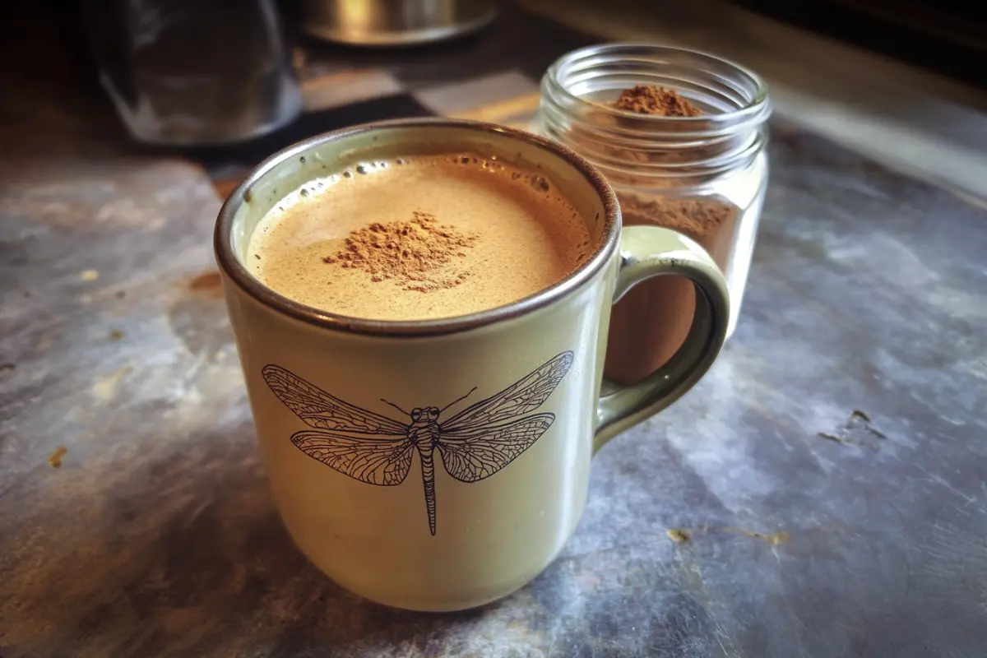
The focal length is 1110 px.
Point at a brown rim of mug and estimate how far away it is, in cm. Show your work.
Position in the image: (414, 326)
Edges: (216, 252), (618, 231)
Apparent size = sqrt((618 - 216)^2 + (252 - 231)^2) = 403 px
Physical size: about 8.2 cm
Distance from the camera = focal length * physical size / apparent size = 1110 * 8.2 / 403 = 22.6 cm
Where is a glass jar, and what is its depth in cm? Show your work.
Position in the image: (667, 173)
Edges: (650, 46), (679, 345)
Apparent size = sqrt((679 - 650)^2 + (345 - 46)^2) = 300 px
Physical size: about 8.9 cm
Distance from the camera = focal length * physical size / apparent size = 1110 * 8.9 / 300 = 32.9 cm
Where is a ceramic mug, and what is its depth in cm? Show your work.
Position in the image: (448, 443)
Edges: (294, 538), (618, 206)
Apparent size = sqrt((618 - 294)^2 + (538 - 206)^2) = 464 px
Physical size: about 10.2 cm
Distance from the camera = focal length * physical size / apparent size = 1110 * 10.2 / 464 = 24.4 cm
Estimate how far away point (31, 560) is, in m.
0.290
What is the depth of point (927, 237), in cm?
42.0
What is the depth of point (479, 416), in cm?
23.0
